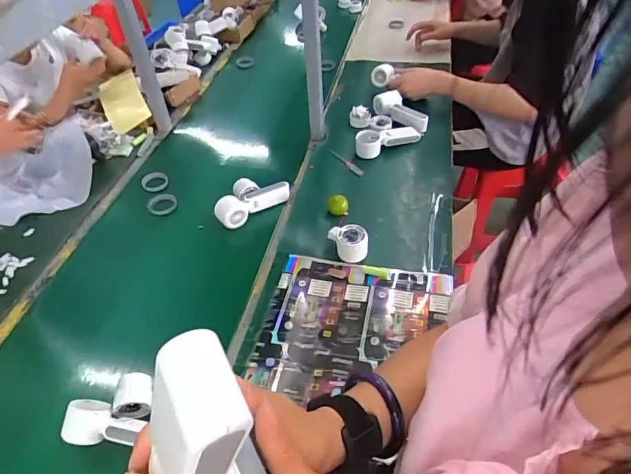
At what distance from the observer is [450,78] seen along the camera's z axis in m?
1.097

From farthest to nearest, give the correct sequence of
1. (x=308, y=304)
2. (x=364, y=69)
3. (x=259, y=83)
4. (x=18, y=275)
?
(x=259, y=83), (x=364, y=69), (x=18, y=275), (x=308, y=304)

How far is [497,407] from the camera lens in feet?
0.935

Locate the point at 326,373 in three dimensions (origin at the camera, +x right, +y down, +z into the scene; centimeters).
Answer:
(1.8, 21.1, 68.2)

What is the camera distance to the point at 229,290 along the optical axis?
3.479 ft

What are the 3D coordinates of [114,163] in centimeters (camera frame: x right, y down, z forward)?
(-50.4, -18.3, 110.0)

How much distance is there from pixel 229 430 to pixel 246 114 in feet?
5.080

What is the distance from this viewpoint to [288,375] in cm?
67.9

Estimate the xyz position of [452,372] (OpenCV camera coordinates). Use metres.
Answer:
(0.098, 0.097, 0.316)

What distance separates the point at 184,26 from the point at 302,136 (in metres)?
0.537

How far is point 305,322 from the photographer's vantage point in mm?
747

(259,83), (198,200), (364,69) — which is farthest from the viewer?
(259,83)

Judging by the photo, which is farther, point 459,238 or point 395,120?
point 459,238

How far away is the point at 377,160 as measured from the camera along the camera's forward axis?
1.035 meters

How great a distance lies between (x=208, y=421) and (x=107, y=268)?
3.067 ft

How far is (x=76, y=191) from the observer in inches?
39.25

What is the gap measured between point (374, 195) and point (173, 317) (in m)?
0.552

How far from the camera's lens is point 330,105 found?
122.0 cm

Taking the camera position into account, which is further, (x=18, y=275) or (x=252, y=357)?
(x=18, y=275)

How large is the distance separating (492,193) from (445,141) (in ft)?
1.858

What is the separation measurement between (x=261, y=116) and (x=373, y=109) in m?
0.633

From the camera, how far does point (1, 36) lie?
272 millimetres

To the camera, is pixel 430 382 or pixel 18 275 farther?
pixel 18 275
